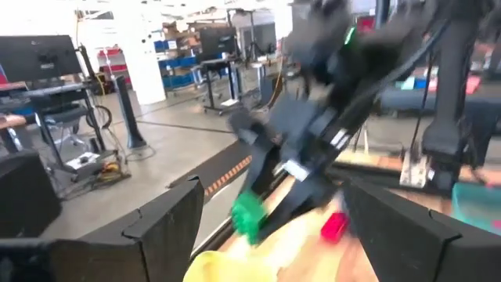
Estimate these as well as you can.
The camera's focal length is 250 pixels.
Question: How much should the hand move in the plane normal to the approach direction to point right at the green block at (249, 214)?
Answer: left by 0.014 metres, then down by 0.096 metres

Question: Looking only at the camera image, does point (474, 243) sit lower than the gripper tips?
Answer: yes

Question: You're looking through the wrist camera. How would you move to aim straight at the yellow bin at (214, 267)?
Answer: left by 0.071 metres, then down by 0.266 metres

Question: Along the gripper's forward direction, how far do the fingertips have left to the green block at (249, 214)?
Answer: 0.116 metres

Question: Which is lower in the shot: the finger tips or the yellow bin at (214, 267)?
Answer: the yellow bin at (214, 267)

